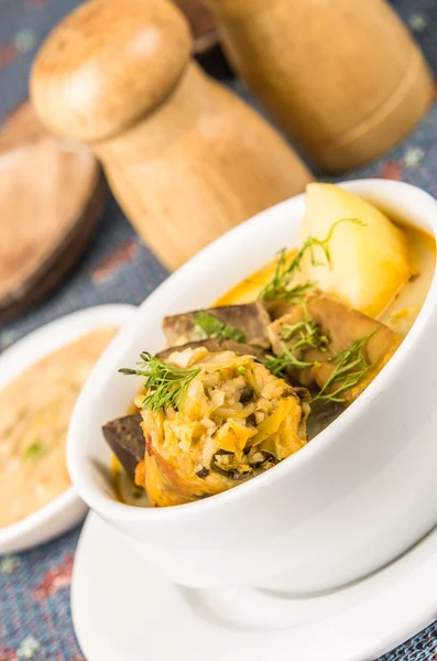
the potato slice seen at column 353, row 250 distance from lens (centimetres) = 42
the potato slice seen at column 353, row 250 - width (centimetres) = 3
